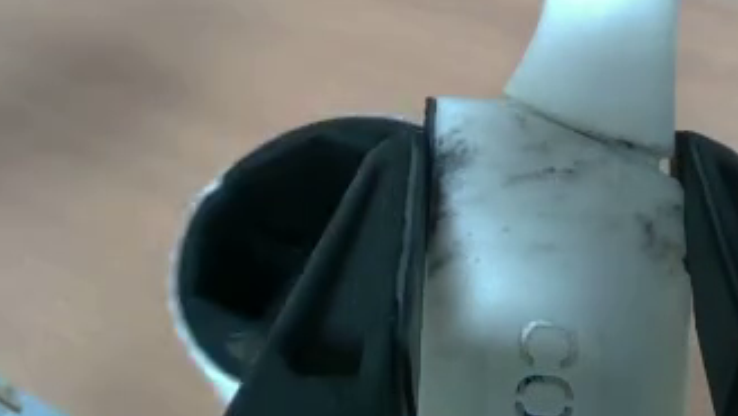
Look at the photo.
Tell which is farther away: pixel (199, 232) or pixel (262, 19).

Pixel (262, 19).

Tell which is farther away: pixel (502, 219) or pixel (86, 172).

Pixel (86, 172).

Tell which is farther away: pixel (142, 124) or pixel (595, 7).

Pixel (142, 124).

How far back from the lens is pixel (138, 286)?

About 23.9 inches.

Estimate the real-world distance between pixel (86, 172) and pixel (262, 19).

About 9.4 inches.

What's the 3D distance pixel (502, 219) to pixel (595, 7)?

About 1.8 inches.

